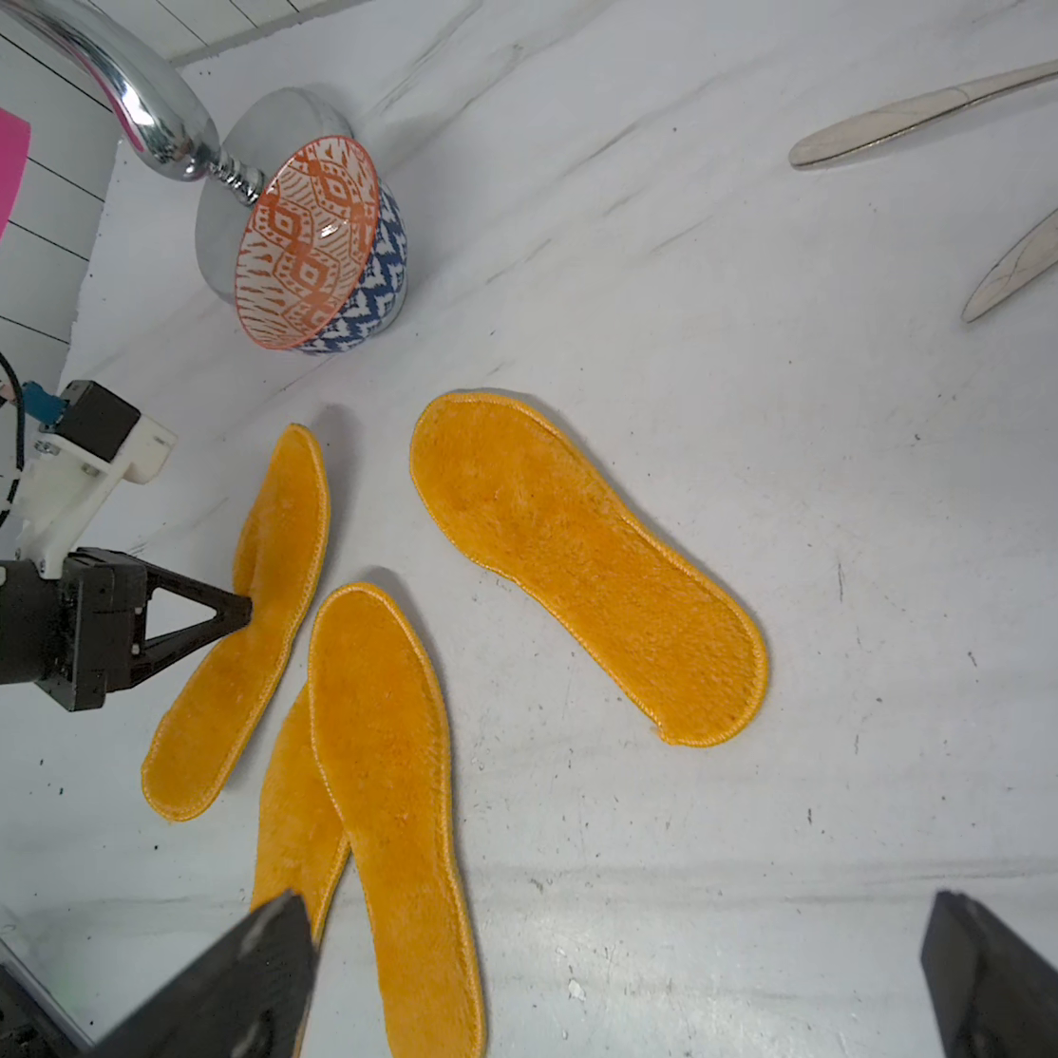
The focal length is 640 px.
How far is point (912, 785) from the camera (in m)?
0.233
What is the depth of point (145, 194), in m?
0.579
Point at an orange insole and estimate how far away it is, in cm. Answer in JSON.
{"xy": [516, 496], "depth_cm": 32.5}
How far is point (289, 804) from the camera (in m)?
0.366
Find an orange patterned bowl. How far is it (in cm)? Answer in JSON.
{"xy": [319, 267], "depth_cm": 40.3}
